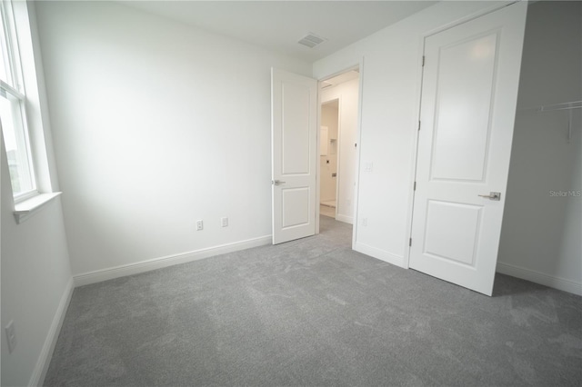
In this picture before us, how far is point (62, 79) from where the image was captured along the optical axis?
2.03 meters

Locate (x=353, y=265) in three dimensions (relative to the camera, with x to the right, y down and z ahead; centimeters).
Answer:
(73, 85, 270)

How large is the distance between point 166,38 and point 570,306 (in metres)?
4.50

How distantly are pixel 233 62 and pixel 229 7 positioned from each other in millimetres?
654

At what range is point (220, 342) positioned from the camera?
1569mm

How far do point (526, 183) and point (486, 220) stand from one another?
75 cm

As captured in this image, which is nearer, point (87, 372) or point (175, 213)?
point (87, 372)

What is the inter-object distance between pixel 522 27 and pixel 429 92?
71 centimetres

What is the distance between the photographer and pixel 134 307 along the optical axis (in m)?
1.92

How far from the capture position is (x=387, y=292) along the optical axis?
2.16 meters

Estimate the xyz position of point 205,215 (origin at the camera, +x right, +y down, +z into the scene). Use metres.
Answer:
(-1.06, 0.28, 2.88)

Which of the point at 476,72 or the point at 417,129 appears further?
the point at 417,129

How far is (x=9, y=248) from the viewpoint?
112 centimetres

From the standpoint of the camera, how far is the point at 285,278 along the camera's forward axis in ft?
7.91

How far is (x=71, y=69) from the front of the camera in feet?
6.73

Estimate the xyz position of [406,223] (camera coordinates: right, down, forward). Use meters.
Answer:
(1.31, 0.33, 2.60)

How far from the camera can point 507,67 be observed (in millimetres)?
1867

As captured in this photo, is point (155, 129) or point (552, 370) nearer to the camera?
point (552, 370)

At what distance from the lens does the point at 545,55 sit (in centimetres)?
215

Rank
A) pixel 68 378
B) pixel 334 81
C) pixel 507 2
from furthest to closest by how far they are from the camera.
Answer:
pixel 334 81 → pixel 507 2 → pixel 68 378

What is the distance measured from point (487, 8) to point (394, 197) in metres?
1.82

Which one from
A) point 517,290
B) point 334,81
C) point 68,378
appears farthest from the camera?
point 334,81

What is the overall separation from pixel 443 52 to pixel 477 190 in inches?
53.0
